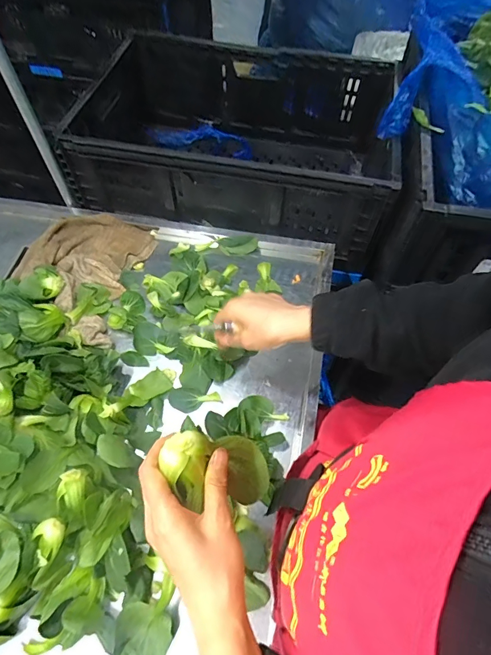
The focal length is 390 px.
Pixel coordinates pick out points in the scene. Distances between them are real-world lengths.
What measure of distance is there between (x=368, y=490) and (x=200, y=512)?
0.153 metres

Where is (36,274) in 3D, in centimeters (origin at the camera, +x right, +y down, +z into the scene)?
(-34.8, -8.8, 64.5)

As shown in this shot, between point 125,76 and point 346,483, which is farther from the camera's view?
point 125,76

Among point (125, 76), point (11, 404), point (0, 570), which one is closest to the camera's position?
point (0, 570)

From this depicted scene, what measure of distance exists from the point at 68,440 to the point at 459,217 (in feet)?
2.007

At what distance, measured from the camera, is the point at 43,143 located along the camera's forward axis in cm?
66.9

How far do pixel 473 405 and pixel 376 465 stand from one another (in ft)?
0.258

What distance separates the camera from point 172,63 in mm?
886

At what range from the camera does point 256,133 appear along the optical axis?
1.003 metres

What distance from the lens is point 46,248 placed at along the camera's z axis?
72.0 centimetres

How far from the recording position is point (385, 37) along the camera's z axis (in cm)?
126.5

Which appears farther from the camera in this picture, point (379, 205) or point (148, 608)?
point (379, 205)

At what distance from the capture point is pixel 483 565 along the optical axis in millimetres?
156

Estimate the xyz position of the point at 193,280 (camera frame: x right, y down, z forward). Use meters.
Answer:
(-0.091, -0.083, 0.687)

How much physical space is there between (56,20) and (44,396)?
1.018 m

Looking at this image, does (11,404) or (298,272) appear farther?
(298,272)

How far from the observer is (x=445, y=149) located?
2.008 feet

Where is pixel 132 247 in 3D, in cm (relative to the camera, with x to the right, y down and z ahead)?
(-21.6, -15.3, 74.4)

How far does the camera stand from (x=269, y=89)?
0.891 meters

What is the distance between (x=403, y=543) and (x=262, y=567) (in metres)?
0.364

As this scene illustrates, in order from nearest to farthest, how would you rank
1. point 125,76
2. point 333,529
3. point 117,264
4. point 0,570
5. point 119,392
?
point 333,529, point 0,570, point 119,392, point 117,264, point 125,76

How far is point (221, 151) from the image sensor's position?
0.993m

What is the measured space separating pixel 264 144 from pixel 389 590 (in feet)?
3.175
